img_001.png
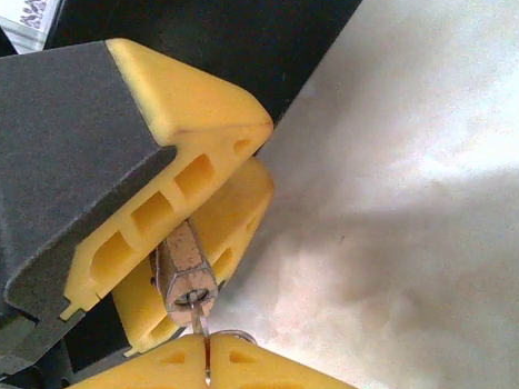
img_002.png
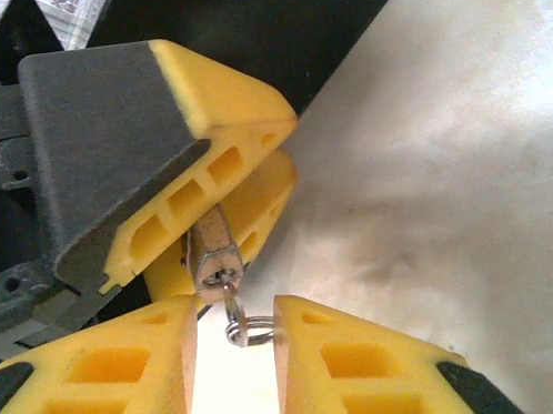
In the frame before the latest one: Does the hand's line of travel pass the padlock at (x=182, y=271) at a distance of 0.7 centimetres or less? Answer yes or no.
No
